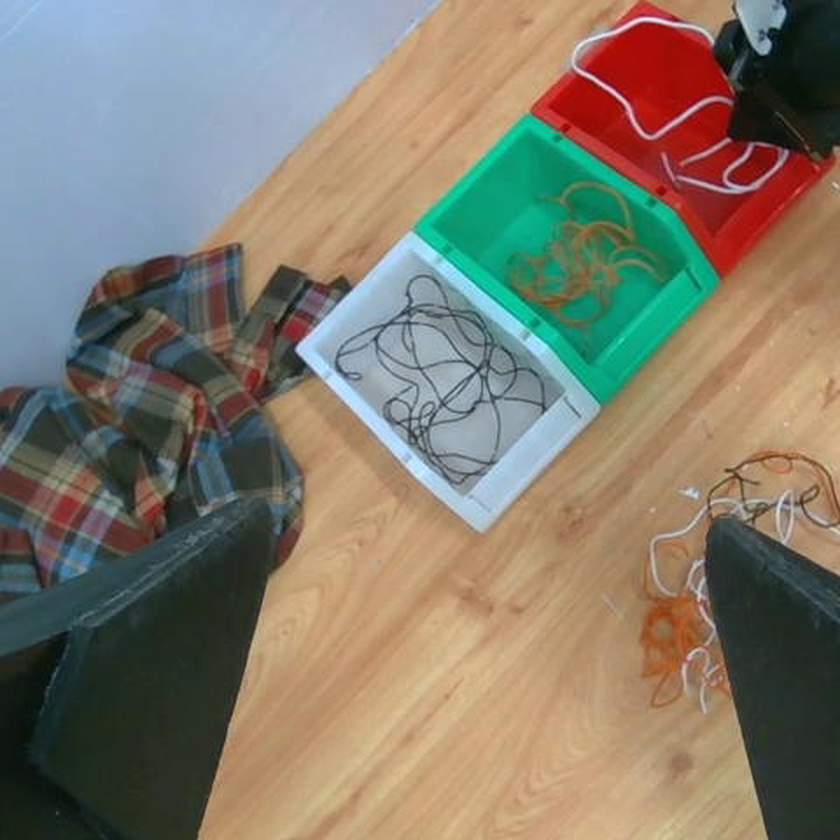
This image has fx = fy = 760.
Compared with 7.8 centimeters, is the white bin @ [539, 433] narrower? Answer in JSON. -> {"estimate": false}
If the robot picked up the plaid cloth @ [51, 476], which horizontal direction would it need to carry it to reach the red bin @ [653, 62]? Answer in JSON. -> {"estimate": "right"}
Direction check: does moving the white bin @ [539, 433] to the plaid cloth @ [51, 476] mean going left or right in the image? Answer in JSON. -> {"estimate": "left"}
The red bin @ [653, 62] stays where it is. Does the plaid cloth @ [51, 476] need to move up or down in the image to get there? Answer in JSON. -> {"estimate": "up"}
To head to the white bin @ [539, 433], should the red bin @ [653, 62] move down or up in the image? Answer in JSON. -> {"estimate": "down"}
